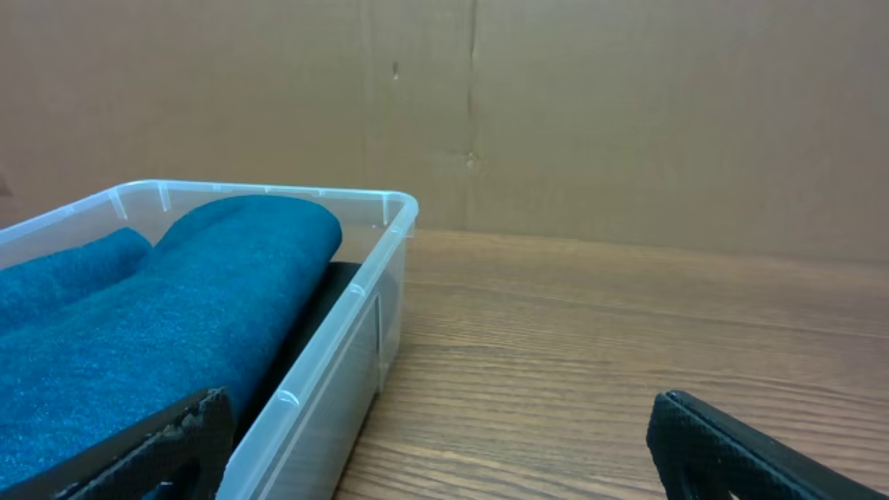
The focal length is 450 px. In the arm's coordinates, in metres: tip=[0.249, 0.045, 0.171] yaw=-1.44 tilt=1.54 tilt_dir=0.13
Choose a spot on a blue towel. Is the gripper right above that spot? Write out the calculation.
Blue towel: pixel (174, 334)
Going straight down, the gripper lands: below the picture
Gap right in the picture ≈ -0.122 m
Gap up in the picture ≈ 0.095 m
Picture right, in the arm's axes = (cos(yaw), sin(yaw)) = (cos(-1.44), sin(-1.44)) = (0.130, -0.991)
Picture up, in the arm's axes = (-sin(yaw), cos(yaw)) = (0.991, 0.130)
Move = gap right × picture right + gap up × picture up = -0.122 × (0.130, -0.991) + 0.095 × (0.991, 0.130) = (0.078, 0.133) m
Target = tip + move = (0.249, 0.045) + (0.078, 0.133) = (0.327, 0.178) m
Length of the move = √(0.078² + 0.133²) = 0.154 m
Lined up (within 0.02 m)? 0.154 ≥ 0.02, so no
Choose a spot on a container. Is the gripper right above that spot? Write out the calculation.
Container: pixel (292, 452)
Going straight down, the gripper lands: below the picture
Gap right in the picture ≈ -0.058 m
Gap up in the picture ≈ 0.051 m
Picture right, in the arm's axes = (cos(yaw), sin(yaw)) = (cos(-1.44), sin(-1.44)) = (0.130, -0.991)
Picture up, in the arm's axes = (-sin(yaw), cos(yaw)) = (0.991, 0.130)
Move = gap right × picture right + gap up × picture up = -0.058 × (0.130, -0.991) + 0.051 × (0.991, 0.130) = (0.043, 0.064) m
Target = tip + move = (0.249, 0.045) + (0.043, 0.064) = (0.292, 0.109) m
Length of the move = √(0.043² + 0.064²) = 0.077 m
Lined up (within 0.02 m)? 0.077 ≥ 0.02, so no
